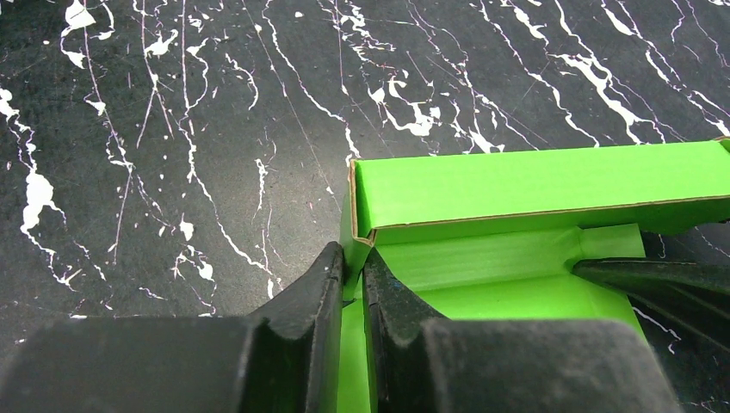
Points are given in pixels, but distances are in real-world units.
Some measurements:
| range the spot at pixel 235,198 to the spot at pixel 277,71 | 79 millimetres |
| viewer distance to the spot at pixel 235,198 | 180 millimetres |
| the spot at pixel 108,61 depth (from camera) | 197 millimetres |
| distance camera to the spot at pixel 67,44 | 198 millimetres |
| the spot at pixel 277,71 camera depth | 210 millimetres |
